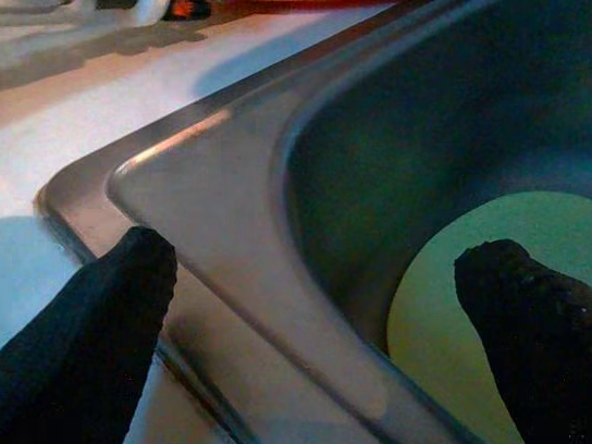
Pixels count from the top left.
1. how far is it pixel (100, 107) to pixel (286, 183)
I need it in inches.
4.1
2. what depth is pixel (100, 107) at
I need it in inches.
7.6
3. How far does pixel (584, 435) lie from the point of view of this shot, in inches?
2.5
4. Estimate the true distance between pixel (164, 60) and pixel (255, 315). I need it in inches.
6.5
